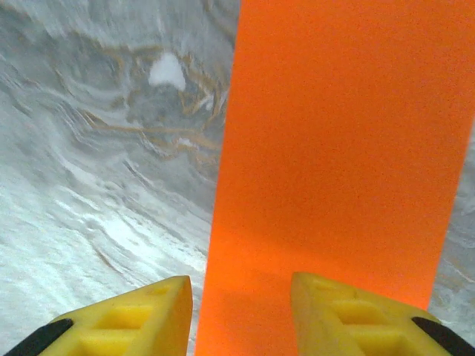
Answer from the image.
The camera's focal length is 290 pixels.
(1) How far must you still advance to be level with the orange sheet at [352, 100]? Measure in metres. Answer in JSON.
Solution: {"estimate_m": 0.057}
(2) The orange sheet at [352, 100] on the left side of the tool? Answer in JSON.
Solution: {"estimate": false}
